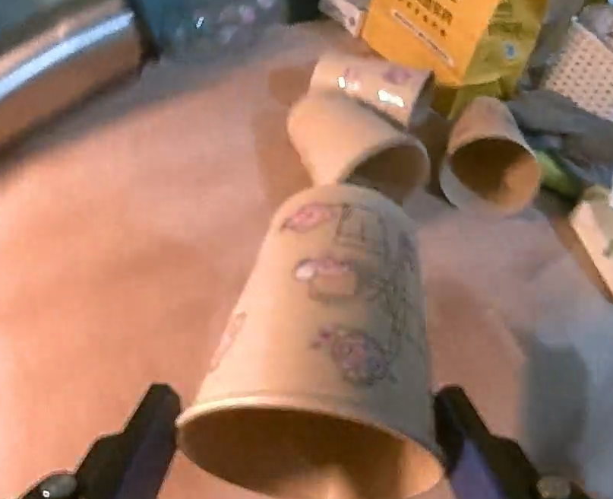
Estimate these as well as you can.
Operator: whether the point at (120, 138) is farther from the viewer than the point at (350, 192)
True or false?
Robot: true
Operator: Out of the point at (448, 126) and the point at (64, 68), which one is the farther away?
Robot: point at (448, 126)
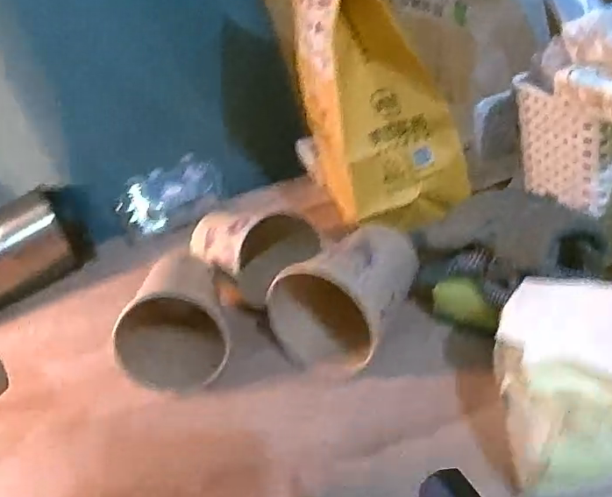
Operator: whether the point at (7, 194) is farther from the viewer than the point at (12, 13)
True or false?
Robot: true
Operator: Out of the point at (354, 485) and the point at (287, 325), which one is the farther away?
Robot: point at (287, 325)
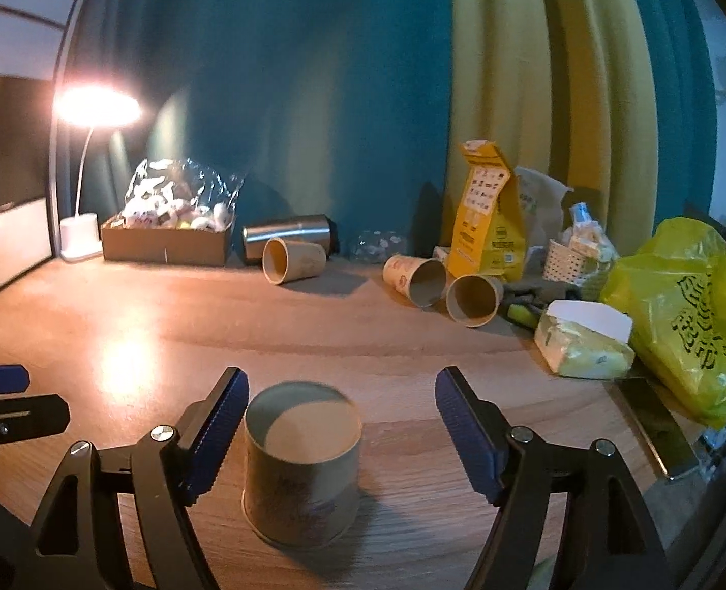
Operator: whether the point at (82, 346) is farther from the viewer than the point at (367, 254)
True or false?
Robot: false
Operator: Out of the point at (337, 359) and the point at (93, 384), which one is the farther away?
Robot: point at (337, 359)
